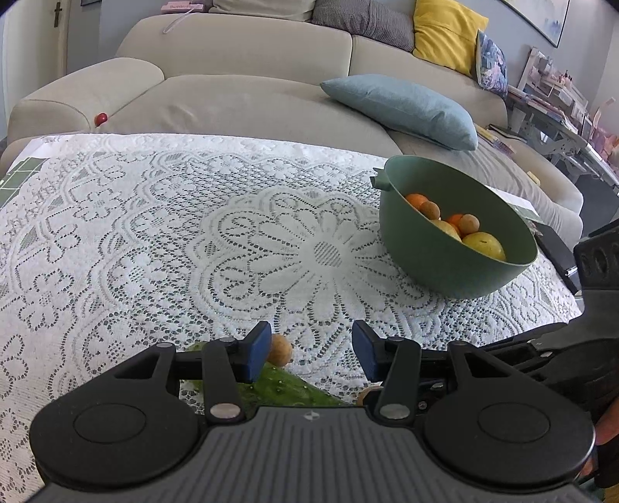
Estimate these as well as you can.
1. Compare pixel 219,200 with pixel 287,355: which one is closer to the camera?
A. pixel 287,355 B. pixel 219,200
A. pixel 287,355
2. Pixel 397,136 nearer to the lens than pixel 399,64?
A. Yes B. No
A. Yes
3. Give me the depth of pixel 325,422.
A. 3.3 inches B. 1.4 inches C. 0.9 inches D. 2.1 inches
D. 2.1 inches
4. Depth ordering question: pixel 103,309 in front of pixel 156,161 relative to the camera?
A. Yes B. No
A. Yes
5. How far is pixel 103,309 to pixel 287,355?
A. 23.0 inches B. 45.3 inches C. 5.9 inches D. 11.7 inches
C. 5.9 inches
